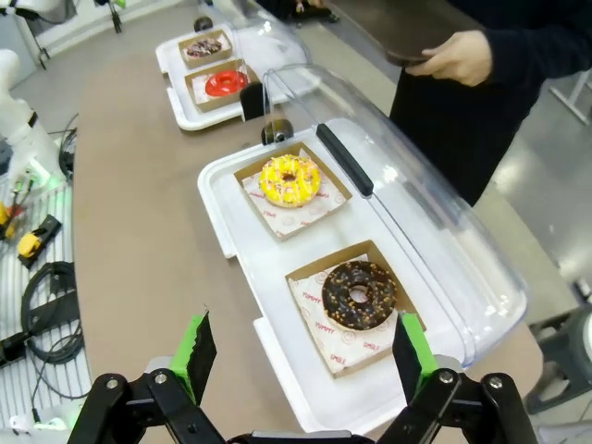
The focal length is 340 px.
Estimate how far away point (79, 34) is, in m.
2.864
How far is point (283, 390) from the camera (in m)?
0.354
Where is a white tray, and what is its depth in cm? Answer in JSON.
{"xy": [264, 51], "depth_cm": 55.6}
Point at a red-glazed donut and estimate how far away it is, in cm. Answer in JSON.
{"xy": [225, 82], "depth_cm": 66.0}
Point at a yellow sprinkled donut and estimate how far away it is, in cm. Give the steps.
Pixel: (290, 178)
Edge pixels: (260, 180), (320, 180)
Span in pixels = 320 - 260 = 60 px
Physical span: about 9.2 cm
Distance = focal length * physical span / span in pixels = 340 * 9.2 / 60 = 52.1 cm
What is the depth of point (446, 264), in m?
0.264
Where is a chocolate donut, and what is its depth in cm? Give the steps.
Pixel: (356, 275)
Edge pixels: (322, 295), (395, 295)
Span in pixels = 395 - 322 = 73 px
Physical span: about 9.1 cm
Distance = focal length * physical span / span in pixels = 340 * 9.1 / 73 = 42.4 cm
